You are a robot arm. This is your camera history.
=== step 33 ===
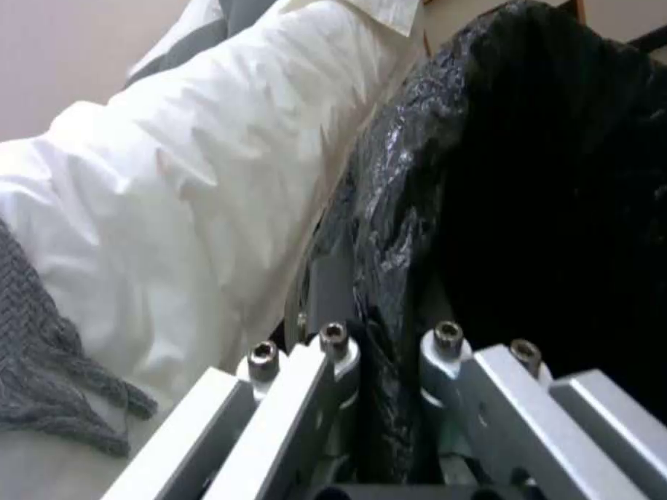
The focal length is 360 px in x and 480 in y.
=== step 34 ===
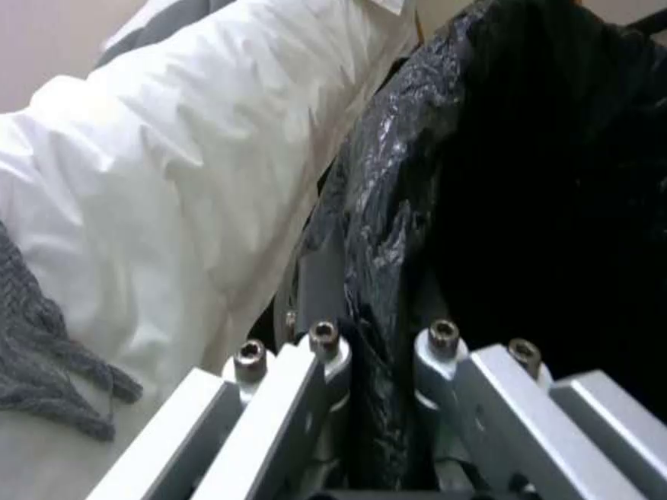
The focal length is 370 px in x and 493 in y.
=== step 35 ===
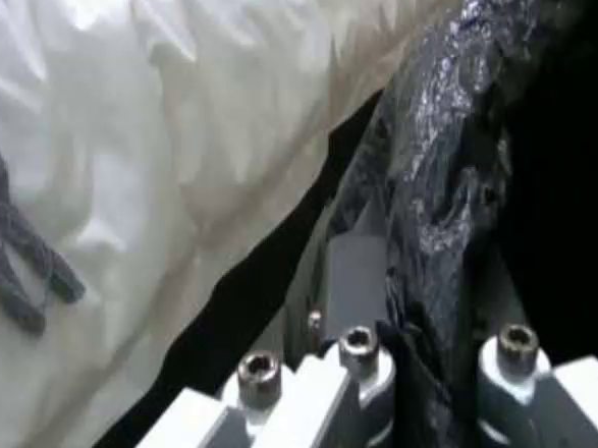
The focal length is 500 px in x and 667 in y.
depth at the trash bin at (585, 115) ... 15 centimetres
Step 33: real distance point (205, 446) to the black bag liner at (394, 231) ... 6 centimetres
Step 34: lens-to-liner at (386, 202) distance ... 10 centimetres
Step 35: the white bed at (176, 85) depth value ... 43 centimetres
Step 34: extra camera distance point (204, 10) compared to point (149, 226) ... 79 centimetres
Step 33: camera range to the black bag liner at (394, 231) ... 10 centimetres
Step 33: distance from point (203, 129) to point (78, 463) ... 26 centimetres
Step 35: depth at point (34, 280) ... 35 centimetres
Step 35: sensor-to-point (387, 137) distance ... 13 centimetres
